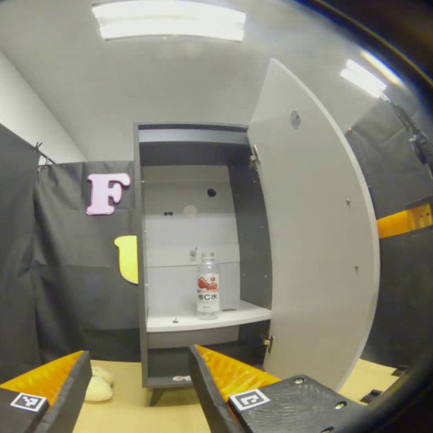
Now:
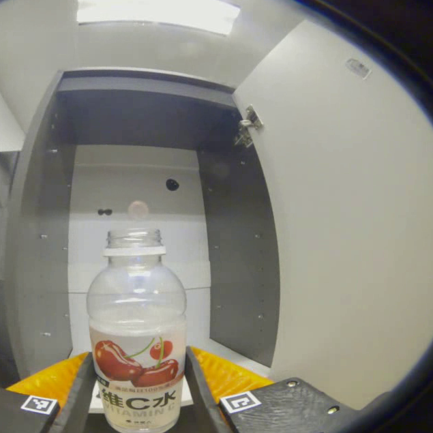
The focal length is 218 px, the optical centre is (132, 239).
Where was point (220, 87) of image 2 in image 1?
[238, 129]
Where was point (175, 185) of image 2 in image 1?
[213, 192]
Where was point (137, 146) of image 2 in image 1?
[186, 165]
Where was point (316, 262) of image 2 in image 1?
[286, 242]
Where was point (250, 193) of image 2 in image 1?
[258, 202]
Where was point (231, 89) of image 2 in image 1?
[245, 129]
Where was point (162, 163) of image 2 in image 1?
[204, 178]
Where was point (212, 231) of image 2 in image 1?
[239, 224]
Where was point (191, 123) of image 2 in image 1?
[221, 152]
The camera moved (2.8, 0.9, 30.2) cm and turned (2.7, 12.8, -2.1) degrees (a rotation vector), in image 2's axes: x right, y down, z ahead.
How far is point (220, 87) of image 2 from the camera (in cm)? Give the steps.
In image 1: (238, 129)
Lens distortion: too large to triangulate
Depth ≈ 35.1 cm
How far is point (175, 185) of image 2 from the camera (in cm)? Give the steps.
In image 1: (213, 192)
Lens distortion: too large to triangulate
Depth ≈ 60.4 cm
